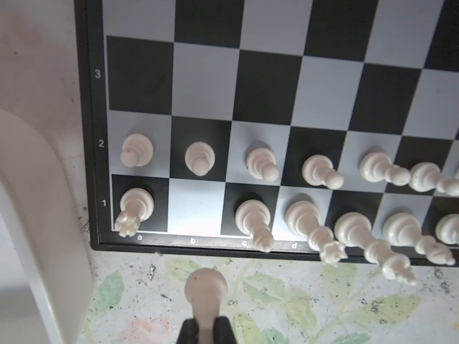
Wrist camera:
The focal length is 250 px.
Which side of the image has the corner rook in it, right or left?
Answer: left
Setting something down next to the corner rook but not between the bishop and the corner rook, which side of the corner rook should it go, right or left?
Answer: left
Reading the image line by line, starting at the top like a page of text, which of the white chessman or the corner rook comes earlier?
Answer: the corner rook
